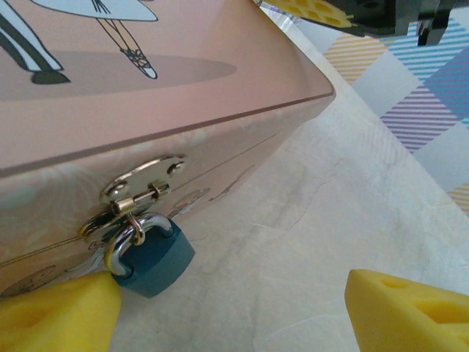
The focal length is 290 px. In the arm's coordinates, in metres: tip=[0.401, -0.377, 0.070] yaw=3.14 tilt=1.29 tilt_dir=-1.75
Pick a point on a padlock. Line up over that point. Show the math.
Padlock: at (155, 258)
Going straight down, the gripper lands at: (174, 326)
Offset right in the picture ≈ -0.026 m
Offset up in the picture ≈ 0.003 m
Picture right, in the arm's axes = (cos(yaw), sin(yaw)) = (cos(3.14), sin(3.14)) = (-1.000, 0.002)
Picture up, in the arm's axes = (-sin(yaw), cos(yaw)) = (-0.002, -1.000)
Move = offset right × picture right + offset up × picture up = -0.026 × (-1.000, 0.002) + 0.003 × (-0.002, -1.000) = (0.026, -0.003) m
New position = tip + move = (0.401, -0.377) + (0.026, -0.003) = (0.427, -0.380) m
Length of the move = √(0.026² + (-0.003)²) = 0.026 m
Already lined up (within 0.02 m)? 0.026 ≥ 0.02, so no
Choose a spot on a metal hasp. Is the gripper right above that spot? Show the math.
Metal hasp: at (143, 187)
Going straight down, the gripper lands at: (174, 326)
Offset right in the picture ≈ -0.039 m
Offset up in the picture ≈ 0.006 m
Picture right, in the arm's axes = (cos(yaw), sin(yaw)) = (cos(3.14), sin(3.14)) = (-1.000, 0.002)
Picture up, in the arm's axes = (-sin(yaw), cos(yaw)) = (-0.002, -1.000)
Move = offset right × picture right + offset up × picture up = -0.039 × (-1.000, 0.002) + 0.006 × (-0.002, -1.000) = (0.039, -0.006) m
New position = tip + move = (0.401, -0.377) + (0.039, -0.006) = (0.440, -0.383) m
Length of the move = √(0.039² + (-0.006)²) = 0.039 m
Lined up (within 0.02 m)? 0.039 ≥ 0.02, so no
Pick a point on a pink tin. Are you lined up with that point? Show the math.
Pink tin: at (220, 73)
Going straight down, the gripper lands at: (174, 326)
Offset right in the picture ≈ -0.029 m (measured parallel to the ground, though from here the point appears right of the landing spot)
Offset up in the picture ≈ 0.046 m
Picture right, in the arm's axes = (cos(yaw), sin(yaw)) = (cos(3.14), sin(3.14)) = (-1.000, 0.002)
Picture up, in the arm's axes = (-sin(yaw), cos(yaw)) = (-0.002, -1.000)
Move = offset right × picture right + offset up × picture up = -0.029 × (-1.000, 0.002) + 0.046 × (-0.002, -1.000) = (0.029, -0.046) m
New position = tip + move = (0.401, -0.377) + (0.029, -0.046) = (0.430, -0.423) m
Length of the move = √(0.029² + (-0.046)²) = 0.054 m
Lined up (within 0.02 m)? 0.054 ≥ 0.02, so no
